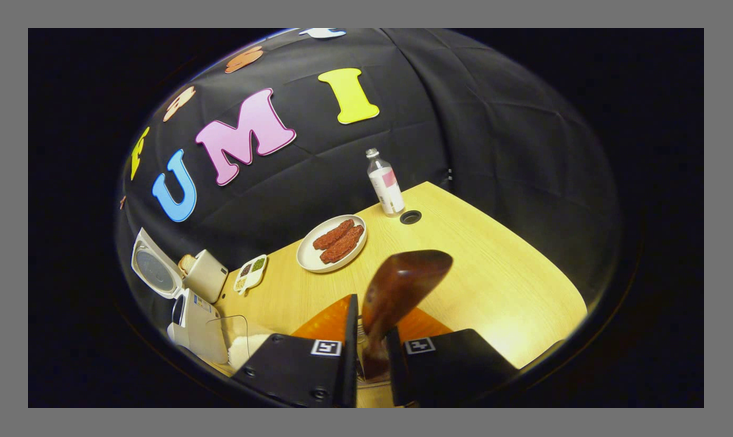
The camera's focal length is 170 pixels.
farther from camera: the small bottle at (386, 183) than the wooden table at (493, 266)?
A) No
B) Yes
B
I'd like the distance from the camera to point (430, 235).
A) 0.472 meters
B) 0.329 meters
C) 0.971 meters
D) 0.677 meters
B
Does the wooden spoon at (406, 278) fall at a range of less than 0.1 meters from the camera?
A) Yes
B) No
A
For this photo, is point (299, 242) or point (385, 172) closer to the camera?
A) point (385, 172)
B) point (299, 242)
A
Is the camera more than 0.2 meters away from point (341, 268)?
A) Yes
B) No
A
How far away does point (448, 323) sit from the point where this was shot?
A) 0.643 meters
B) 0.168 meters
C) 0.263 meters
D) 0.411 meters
B
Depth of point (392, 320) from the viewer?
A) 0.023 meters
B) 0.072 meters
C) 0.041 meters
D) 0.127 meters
B
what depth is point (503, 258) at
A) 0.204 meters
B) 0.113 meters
A
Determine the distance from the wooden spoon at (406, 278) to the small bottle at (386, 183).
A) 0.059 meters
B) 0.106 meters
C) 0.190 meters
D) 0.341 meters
D
